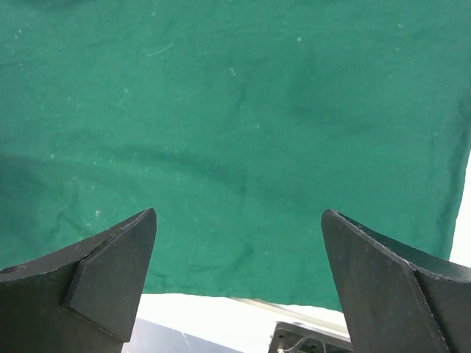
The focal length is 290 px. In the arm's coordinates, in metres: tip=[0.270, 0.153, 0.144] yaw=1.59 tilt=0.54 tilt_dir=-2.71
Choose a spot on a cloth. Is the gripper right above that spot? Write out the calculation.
Cloth: at (241, 118)
Where the gripper would land: (273, 148)
Offset right in the picture ≈ -0.030 m
Offset up in the picture ≈ 0.028 m
Picture right, in the arm's axes = (cos(yaw), sin(yaw)) = (cos(1.59), sin(1.59)) = (-0.019, 1.000)
Picture up, in the arm's axes = (-sin(yaw), cos(yaw)) = (-1.000, -0.019)
Move = offset right × picture right + offset up × picture up = -0.030 × (-0.019, 1.000) + 0.028 × (-1.000, -0.019) = (-0.027, -0.031) m
Target = tip + move = (0.270, 0.153) + (-0.027, -0.031) = (0.243, 0.122) m
Distance to move = √((-0.027)² + (-0.031)²) = 0.041 m
Lined up (within 0.02 m)? 0.041 ≥ 0.02, so no
